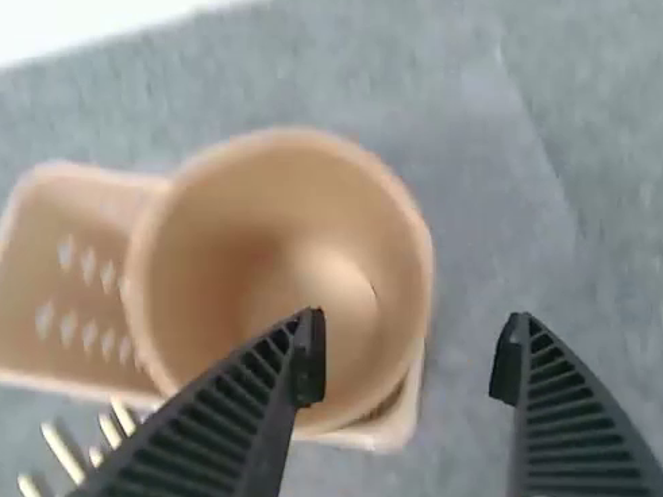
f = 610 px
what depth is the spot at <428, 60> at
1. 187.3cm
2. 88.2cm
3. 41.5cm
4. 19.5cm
3.
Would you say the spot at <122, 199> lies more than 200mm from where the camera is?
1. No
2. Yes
2.
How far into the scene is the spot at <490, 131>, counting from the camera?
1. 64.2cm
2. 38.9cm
2.
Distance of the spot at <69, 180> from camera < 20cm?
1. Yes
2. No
2.
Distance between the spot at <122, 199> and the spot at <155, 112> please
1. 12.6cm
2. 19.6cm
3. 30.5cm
2.
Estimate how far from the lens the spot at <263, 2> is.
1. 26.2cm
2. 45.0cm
2.
